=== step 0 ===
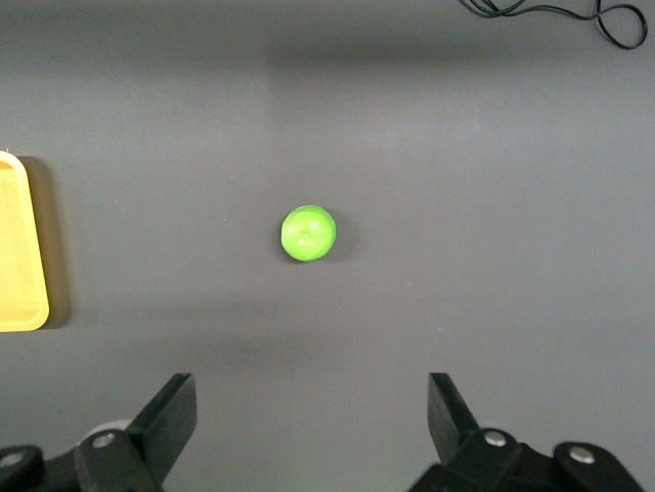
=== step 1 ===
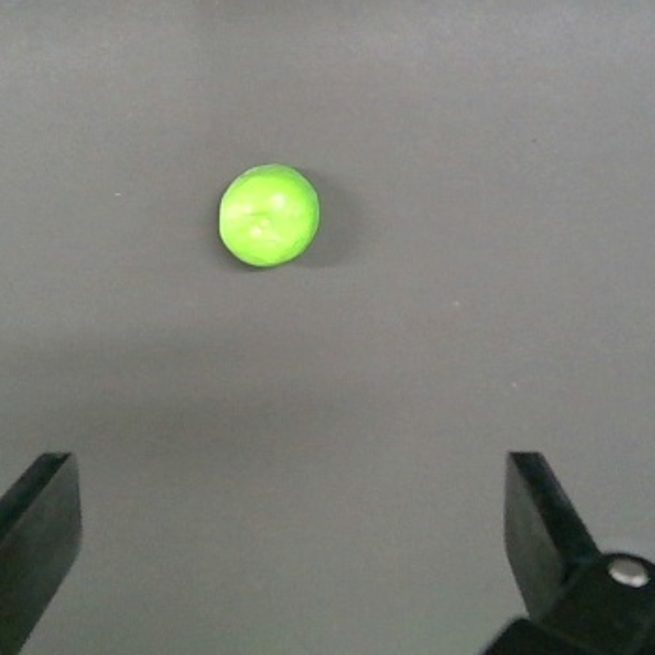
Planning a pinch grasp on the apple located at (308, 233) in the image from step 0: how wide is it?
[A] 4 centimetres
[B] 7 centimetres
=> B
